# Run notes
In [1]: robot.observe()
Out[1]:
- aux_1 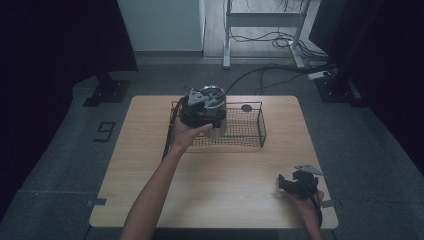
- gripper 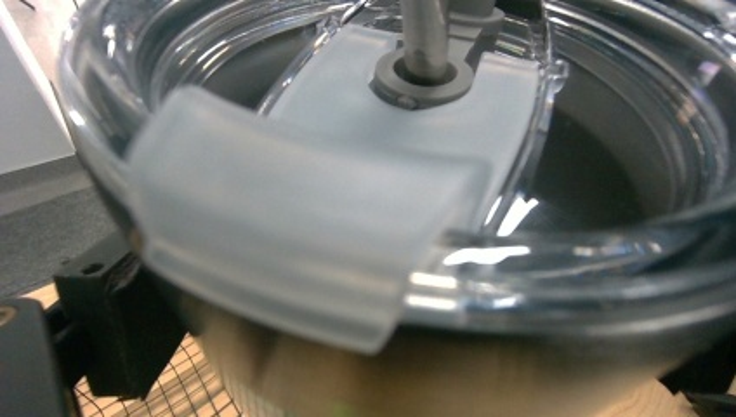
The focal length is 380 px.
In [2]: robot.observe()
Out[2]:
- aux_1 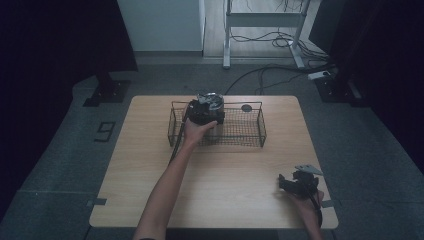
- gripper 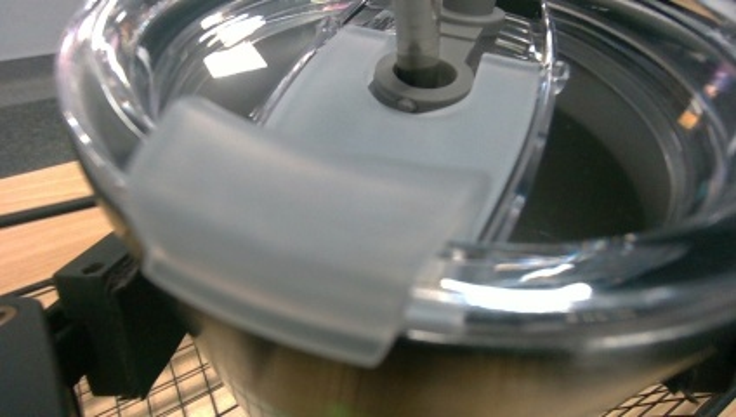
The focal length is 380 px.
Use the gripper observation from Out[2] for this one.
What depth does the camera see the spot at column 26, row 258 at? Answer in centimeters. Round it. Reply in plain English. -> Measured from the camera, the spot at column 26, row 258 is 23 cm away.
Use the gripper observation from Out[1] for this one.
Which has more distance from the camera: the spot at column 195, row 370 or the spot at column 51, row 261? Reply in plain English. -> Depth comparison of the spot at column 51, row 261 and the spot at column 195, row 370: the farther is the spot at column 51, row 261.
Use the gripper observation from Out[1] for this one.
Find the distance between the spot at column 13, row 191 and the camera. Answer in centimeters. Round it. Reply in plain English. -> In camera coordinates, the spot at column 13, row 191 has a depth of 139 cm.
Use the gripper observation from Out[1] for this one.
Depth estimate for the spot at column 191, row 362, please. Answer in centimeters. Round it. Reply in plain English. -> The z-distance from the camera to the spot at column 191, row 362 is 31 cm.
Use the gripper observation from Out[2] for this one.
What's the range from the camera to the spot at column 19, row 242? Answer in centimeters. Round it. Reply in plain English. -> From the look of it, the spot at column 19, row 242 is 24 cm from the camera.
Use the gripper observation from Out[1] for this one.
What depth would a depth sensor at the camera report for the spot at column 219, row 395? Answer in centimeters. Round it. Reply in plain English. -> The depth of the spot at column 219, row 395 is 30 cm.
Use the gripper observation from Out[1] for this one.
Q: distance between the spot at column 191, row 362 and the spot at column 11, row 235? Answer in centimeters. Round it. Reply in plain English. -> The segment joining the spot at column 191, row 362 and the spot at column 11, row 235 has a length of 138 cm.
